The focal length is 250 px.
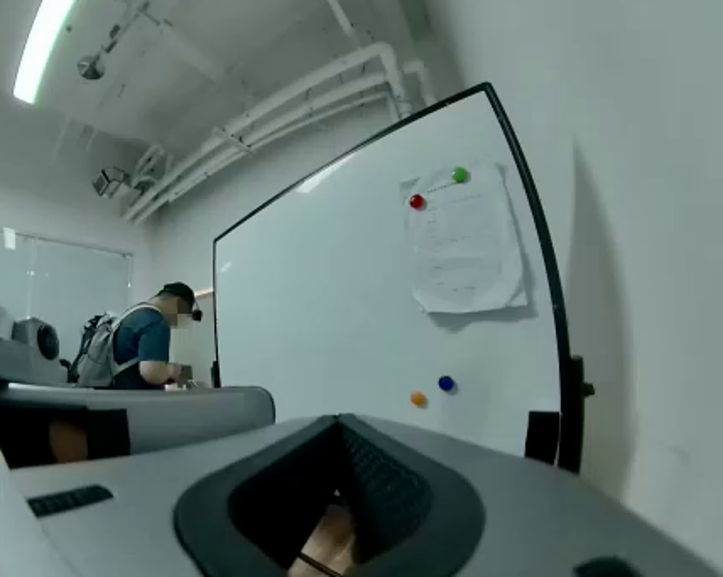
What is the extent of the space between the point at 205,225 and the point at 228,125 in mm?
1048

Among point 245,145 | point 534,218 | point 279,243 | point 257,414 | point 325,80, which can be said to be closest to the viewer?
point 257,414

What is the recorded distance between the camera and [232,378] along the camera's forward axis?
902 millimetres

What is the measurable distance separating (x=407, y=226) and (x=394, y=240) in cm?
4.2

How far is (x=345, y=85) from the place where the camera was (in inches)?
57.29

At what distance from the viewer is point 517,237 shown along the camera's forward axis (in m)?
0.417

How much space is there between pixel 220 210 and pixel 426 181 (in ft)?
7.337

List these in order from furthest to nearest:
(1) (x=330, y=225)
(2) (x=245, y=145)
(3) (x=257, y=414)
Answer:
(2) (x=245, y=145) > (1) (x=330, y=225) > (3) (x=257, y=414)

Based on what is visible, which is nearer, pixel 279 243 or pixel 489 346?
pixel 489 346

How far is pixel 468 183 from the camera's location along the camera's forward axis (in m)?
0.471

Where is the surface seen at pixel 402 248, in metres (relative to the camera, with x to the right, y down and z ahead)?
(0.089, -0.085, 0.544)

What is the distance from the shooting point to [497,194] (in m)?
0.439

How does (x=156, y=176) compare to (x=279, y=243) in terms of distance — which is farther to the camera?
(x=156, y=176)

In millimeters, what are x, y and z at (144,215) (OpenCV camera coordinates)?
(-2482, -882, 2293)

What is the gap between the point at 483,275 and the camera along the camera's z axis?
1.458 ft

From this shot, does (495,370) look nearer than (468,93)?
Yes

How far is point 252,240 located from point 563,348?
93.0 cm

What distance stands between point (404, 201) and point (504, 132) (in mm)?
248

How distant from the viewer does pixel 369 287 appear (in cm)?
58.6

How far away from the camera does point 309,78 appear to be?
1.344 m

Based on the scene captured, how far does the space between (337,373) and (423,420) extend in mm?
237

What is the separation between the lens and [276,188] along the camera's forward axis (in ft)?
6.150

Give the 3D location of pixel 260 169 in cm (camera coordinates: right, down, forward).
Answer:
(-83.9, -102.8, 196.6)
